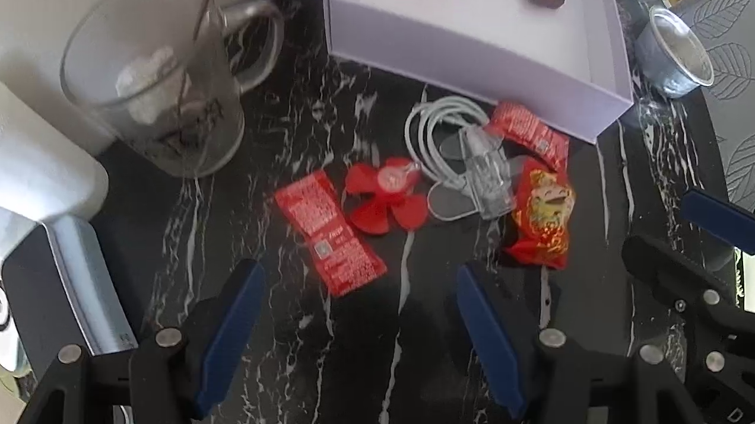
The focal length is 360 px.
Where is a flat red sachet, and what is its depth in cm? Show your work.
Pixel: (330, 241)
Edges: (298, 181), (361, 286)
Size in the image = √((361 - 298)² + (286 - 181)²) = 122 px
Real size ≈ 7.5 cm
Distance = focal length · real size / size in the image = 360 · 7.5 / 122 = 22.1 cm
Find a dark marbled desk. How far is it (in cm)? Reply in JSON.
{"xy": [375, 407], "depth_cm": 17.8}
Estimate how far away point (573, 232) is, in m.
0.225
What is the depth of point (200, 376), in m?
0.062
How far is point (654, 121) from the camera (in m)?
0.267
